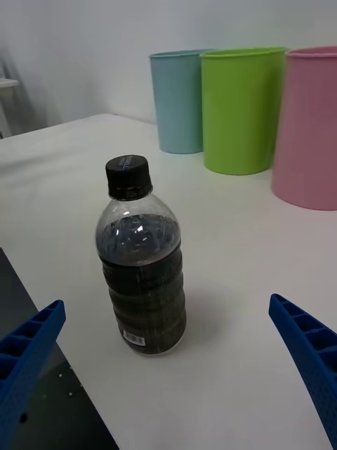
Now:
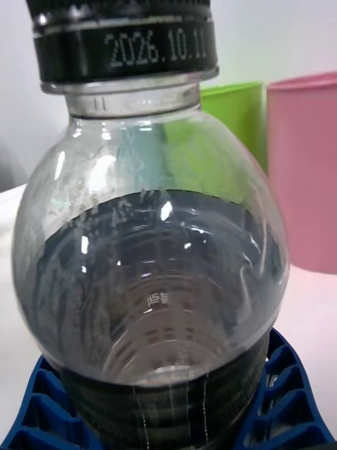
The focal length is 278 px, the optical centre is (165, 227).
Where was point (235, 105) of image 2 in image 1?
[260, 67]
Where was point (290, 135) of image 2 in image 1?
[296, 96]
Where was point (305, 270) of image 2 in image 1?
[293, 206]
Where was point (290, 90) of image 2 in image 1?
[300, 59]
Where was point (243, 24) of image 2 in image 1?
out of view
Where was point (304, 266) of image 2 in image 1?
[292, 203]
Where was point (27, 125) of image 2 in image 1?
[67, 68]
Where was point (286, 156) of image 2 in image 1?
[291, 113]
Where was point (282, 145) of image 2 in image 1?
[289, 104]
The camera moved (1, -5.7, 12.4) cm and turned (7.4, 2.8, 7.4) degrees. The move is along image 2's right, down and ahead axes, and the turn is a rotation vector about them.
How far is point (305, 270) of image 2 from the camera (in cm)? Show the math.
In image 1: (293, 206)
Lens distortion: small
With the camera's turn undone = (293, 206) rotated by (-7.4, -2.8, -7.4) degrees = (275, 227)
Parallax in y = 227 − 270 = -43 px
Pixels from centre = 227 − 227 = 0 px
Depth = (focal length × move down − pixels from centre × move ahead) / parallax = (278 × (-5.7) − 0 × 12.4) / (-43) = (-1584.6 − 0) / (-43) = -1584.6 / (-43) = 36.9 cm
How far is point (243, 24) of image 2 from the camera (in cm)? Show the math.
In image 1: out of view, so can't triangulate
Depth ≈ 45.8 cm
